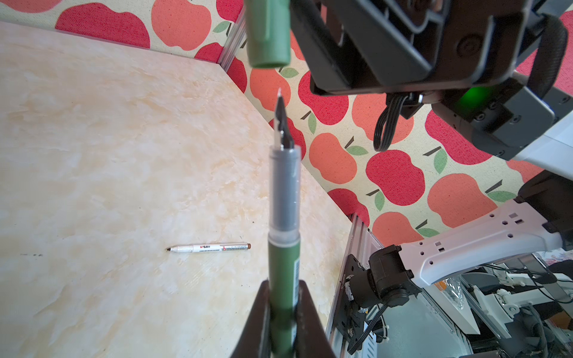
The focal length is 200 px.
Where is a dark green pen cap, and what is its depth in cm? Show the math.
Pixel: (268, 33)
Opposite edges: (246, 34), (289, 33)
Apparent size = √((289 − 246)² + (34 − 33)²) = 43 px
Physical size ≈ 1.2 cm
Distance = focal length × physical size ÷ apparent size = 200 × 1.2 ÷ 43 = 5.6 cm
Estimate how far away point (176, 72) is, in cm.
52.8
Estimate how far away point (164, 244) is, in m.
0.28
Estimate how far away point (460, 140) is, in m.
0.55
